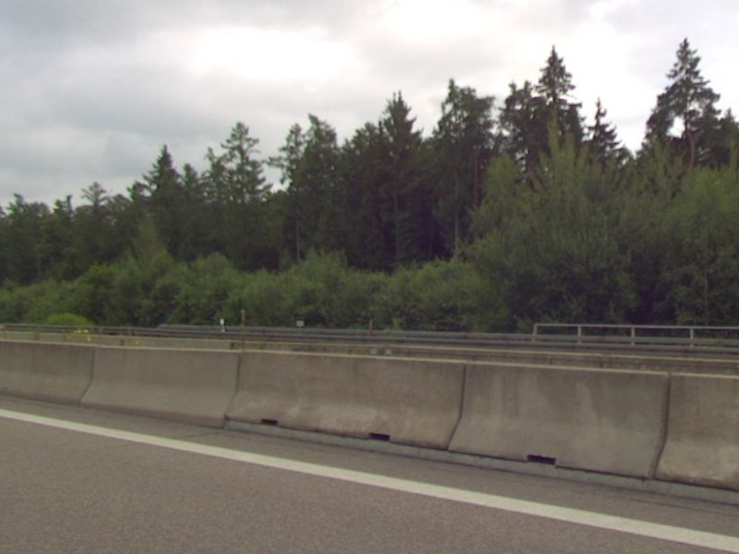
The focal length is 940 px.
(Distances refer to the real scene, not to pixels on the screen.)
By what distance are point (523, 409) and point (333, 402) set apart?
98.0 inches

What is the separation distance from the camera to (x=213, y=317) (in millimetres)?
81597

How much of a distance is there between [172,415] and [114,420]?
1225 millimetres

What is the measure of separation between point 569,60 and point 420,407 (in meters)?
6.09

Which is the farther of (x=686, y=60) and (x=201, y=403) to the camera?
(x=201, y=403)

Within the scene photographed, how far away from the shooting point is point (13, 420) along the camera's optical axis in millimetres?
12720

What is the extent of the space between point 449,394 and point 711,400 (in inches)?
236

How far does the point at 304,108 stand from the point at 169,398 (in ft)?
27.8

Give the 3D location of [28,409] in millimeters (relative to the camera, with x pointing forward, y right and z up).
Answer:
(13848, -4690, -1807)

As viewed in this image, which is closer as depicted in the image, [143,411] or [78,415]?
[143,411]

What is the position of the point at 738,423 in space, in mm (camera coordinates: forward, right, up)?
(2501, 1017, -392)

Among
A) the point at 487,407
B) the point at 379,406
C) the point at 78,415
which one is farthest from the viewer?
the point at 78,415

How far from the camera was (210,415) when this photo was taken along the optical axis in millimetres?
11138

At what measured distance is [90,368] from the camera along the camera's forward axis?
13.7m

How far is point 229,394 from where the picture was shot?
11130mm

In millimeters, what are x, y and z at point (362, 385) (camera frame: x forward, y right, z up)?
(9471, -46, -1051)

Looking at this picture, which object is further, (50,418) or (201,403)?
(50,418)

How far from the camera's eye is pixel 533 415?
7846mm

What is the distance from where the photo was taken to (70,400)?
540 inches

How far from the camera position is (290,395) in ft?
33.8

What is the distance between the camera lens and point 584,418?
7436mm

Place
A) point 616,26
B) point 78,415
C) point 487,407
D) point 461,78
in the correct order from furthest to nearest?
point 78,415
point 487,407
point 461,78
point 616,26

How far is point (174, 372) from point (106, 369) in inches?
70.2
